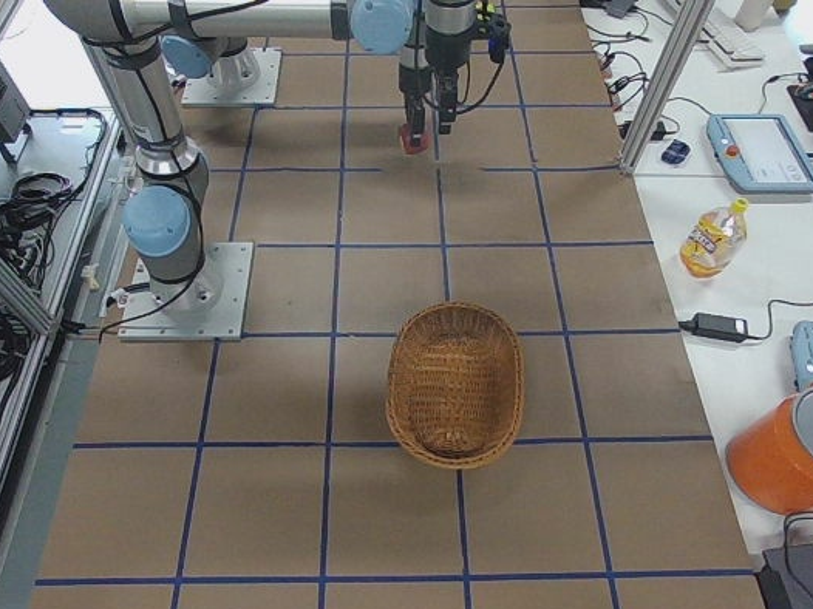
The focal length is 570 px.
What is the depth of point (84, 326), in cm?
214.3
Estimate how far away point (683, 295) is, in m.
1.32
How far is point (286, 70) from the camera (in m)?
1.63
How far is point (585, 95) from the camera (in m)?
1.56
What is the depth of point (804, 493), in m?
0.96
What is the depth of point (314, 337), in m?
1.18
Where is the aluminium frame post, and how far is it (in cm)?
(679, 37), 111.7 cm
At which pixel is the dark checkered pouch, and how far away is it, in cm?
(676, 152), 152.1 cm
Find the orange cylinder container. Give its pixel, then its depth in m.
(806, 449), 0.920 m
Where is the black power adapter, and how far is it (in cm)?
(733, 330), 125.3 cm
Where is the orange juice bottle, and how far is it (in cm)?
(716, 235), 124.3 cm
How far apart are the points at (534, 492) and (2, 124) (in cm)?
242.3
